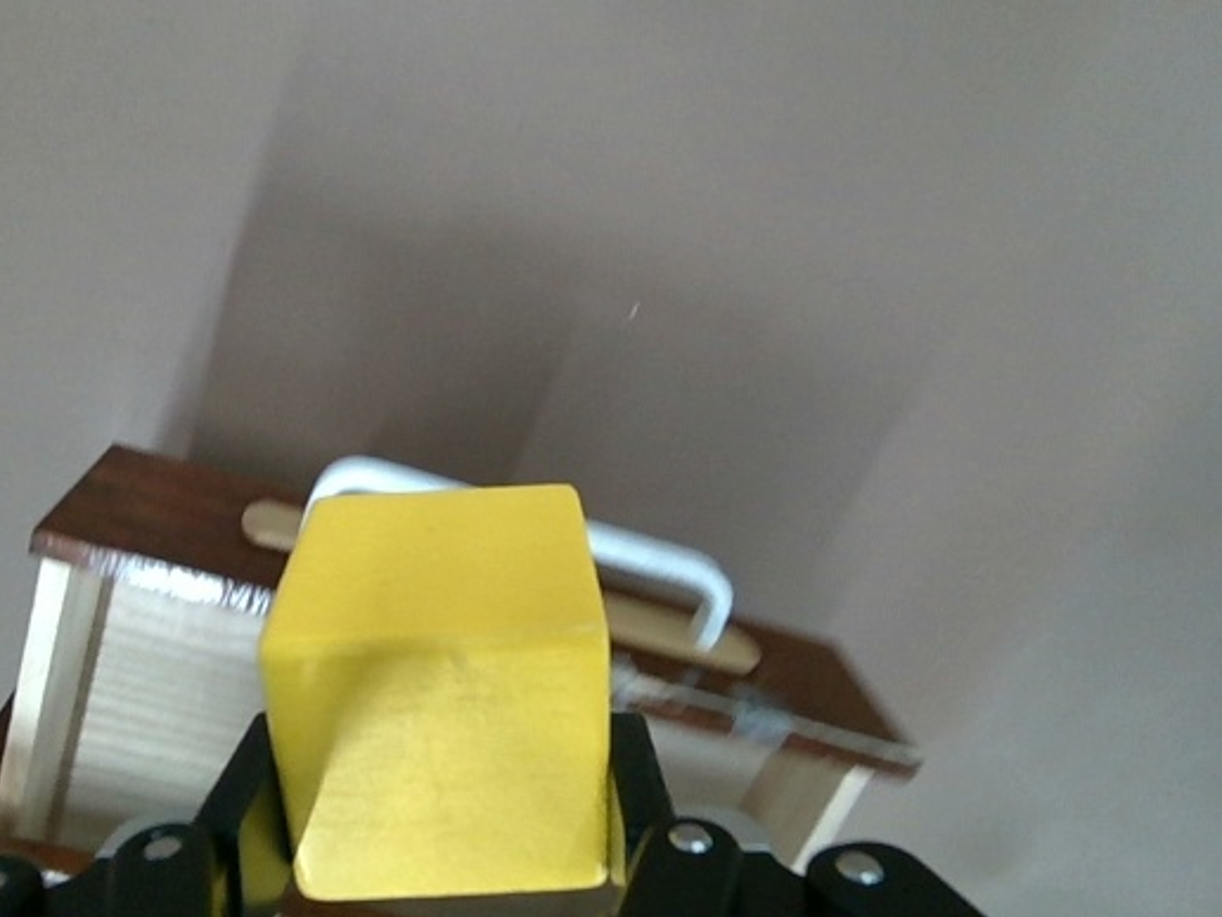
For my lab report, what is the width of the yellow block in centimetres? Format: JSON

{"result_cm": 4.9}

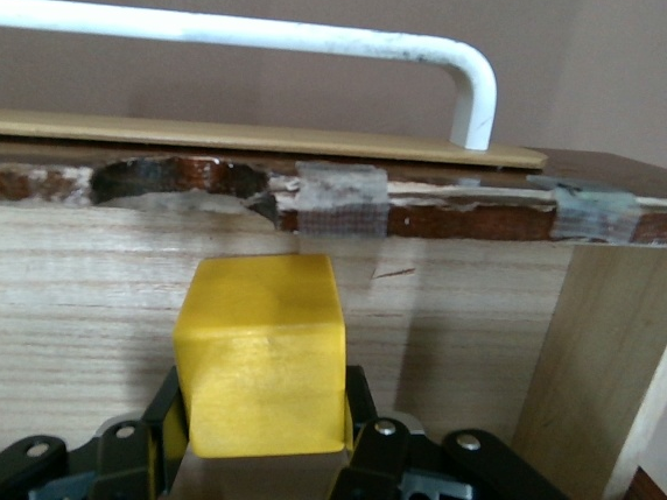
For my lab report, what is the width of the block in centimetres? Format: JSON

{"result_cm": 4.9}

